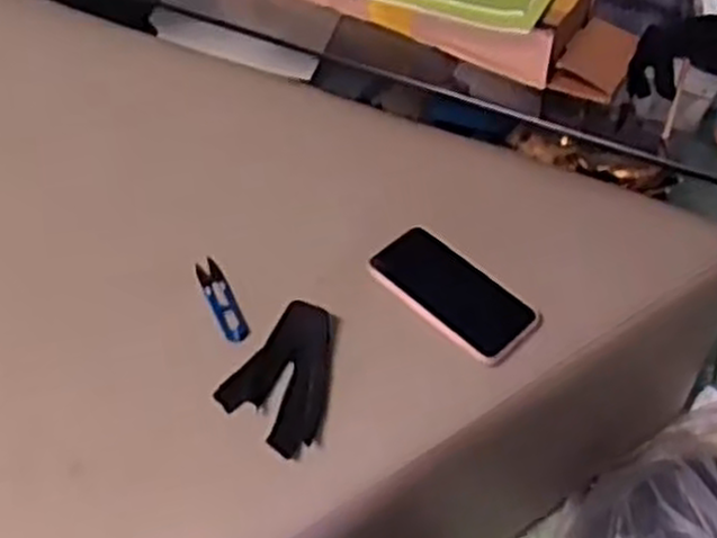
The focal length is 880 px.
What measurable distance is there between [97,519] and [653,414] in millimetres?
652

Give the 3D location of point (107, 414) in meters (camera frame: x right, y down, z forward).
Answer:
(-0.196, 0.114, 0.743)

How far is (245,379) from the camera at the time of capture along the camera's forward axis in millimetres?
747

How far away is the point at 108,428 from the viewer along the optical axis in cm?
73.3

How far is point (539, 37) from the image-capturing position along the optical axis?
3.006 feet

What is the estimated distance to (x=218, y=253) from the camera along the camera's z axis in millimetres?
858

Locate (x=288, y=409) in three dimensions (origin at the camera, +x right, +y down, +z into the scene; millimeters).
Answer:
(-53, 111, 730)

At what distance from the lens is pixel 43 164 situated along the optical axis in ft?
3.09

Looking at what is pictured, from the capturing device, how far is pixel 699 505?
92.5cm

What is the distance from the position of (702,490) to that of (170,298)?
0.59 metres

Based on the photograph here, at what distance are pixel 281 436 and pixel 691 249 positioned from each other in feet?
1.44

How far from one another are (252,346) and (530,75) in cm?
42.8

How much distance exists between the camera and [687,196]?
1577 mm

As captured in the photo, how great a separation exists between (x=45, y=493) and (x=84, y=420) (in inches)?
2.42

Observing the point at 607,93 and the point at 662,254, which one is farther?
the point at 607,93

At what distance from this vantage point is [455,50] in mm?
996

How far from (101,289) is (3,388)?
0.386 feet

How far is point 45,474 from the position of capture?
28.14 inches

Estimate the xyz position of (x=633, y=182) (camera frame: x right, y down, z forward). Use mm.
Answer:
(345, -108, 1071)
